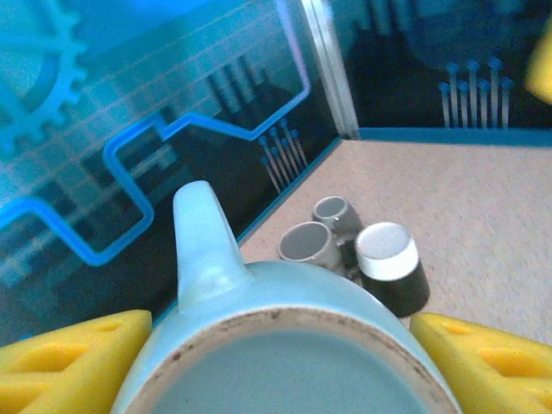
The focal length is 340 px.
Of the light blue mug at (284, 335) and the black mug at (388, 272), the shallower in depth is the light blue mug.
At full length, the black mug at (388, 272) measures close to 12.6 cm.
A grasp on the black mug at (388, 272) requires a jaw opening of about 7.3 cm.
